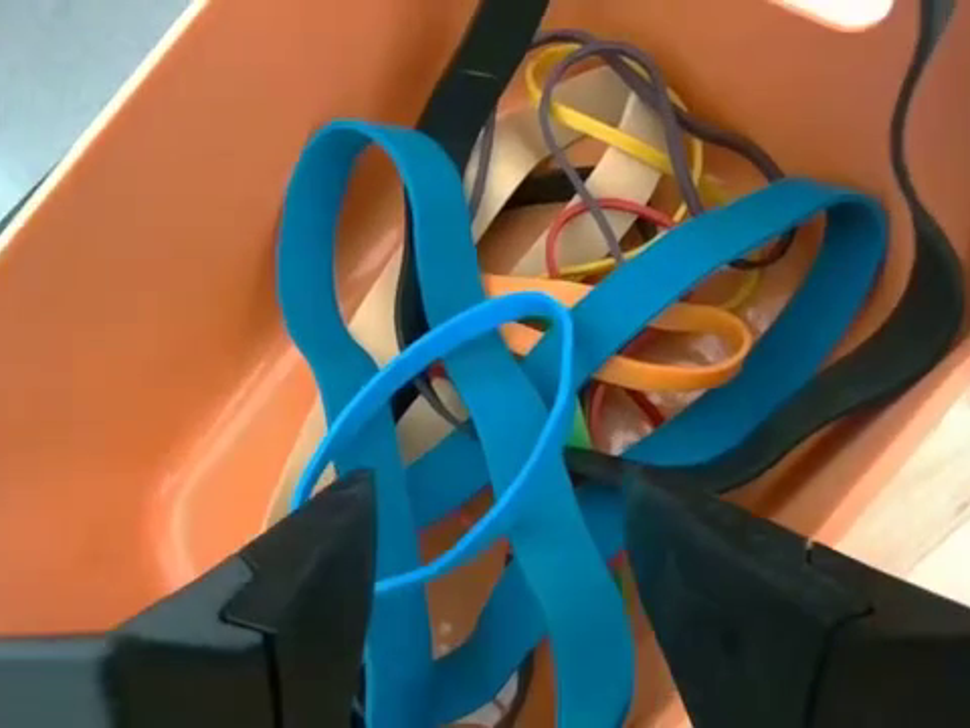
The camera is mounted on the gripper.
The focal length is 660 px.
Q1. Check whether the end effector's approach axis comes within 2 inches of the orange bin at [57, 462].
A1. no

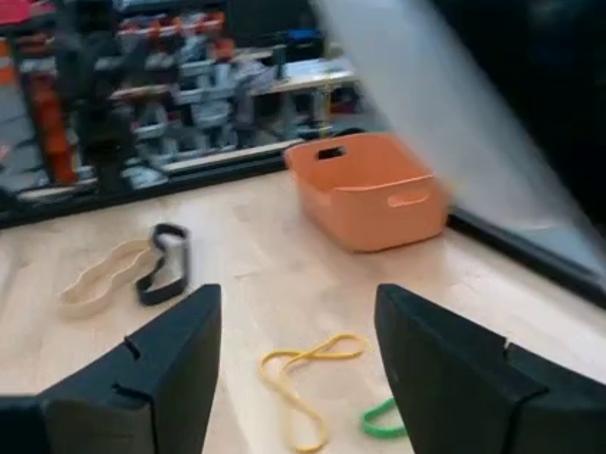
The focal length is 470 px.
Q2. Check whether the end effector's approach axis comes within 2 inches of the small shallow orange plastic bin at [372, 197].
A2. no

